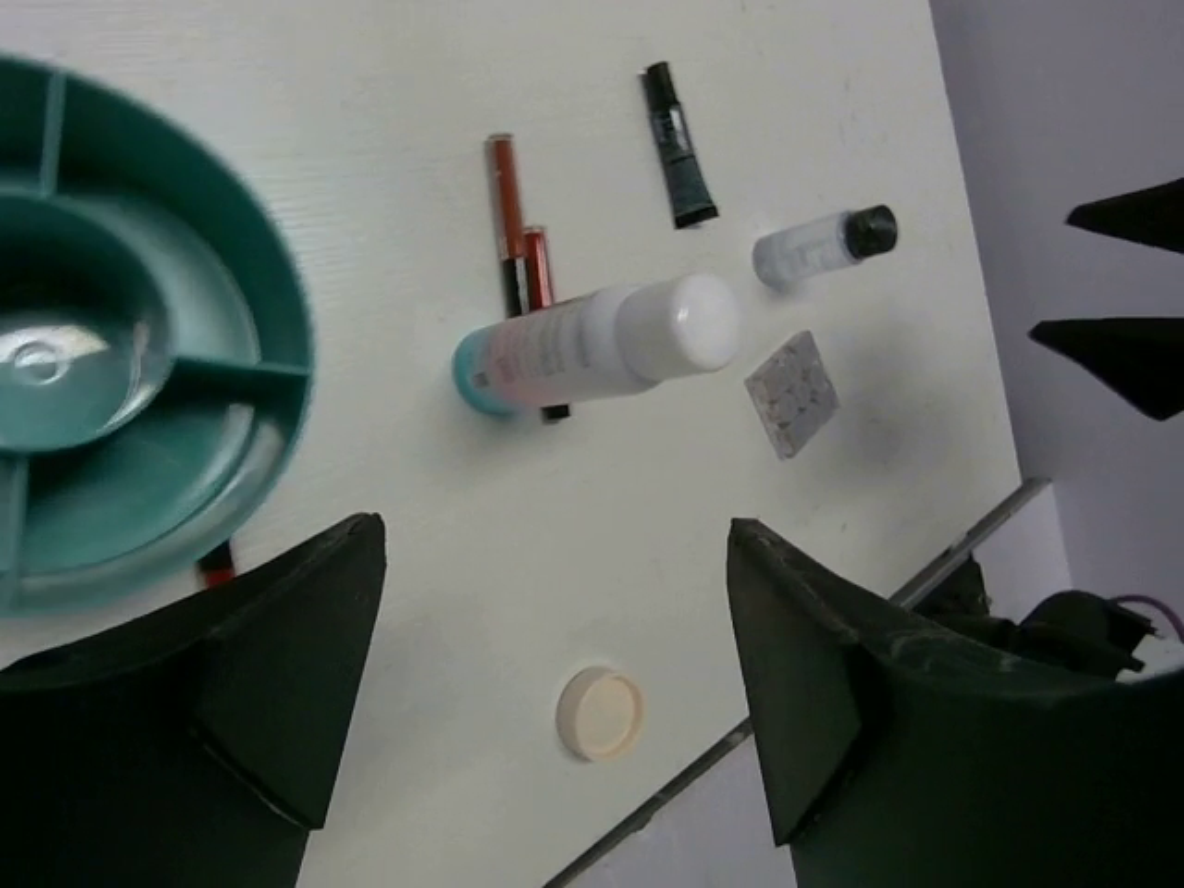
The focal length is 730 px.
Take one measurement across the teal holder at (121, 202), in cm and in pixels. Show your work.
Actual span ≈ 14.1 cm
Edges: (157, 115), (157, 578)
Span in pixels = 578 − 115 = 463 px
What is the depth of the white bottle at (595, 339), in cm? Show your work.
Actual span ≈ 4.1 cm
Edges: (588, 294), (605, 396)
Span in pixels = √((605 − 588)² + (396 − 294)²) = 103 px
Distance from the camera = focal length × actual span / span in pixels = 730 × 4.1 / 103 = 29.1 cm
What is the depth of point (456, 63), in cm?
37.2
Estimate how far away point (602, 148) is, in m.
0.428
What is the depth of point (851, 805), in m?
0.081
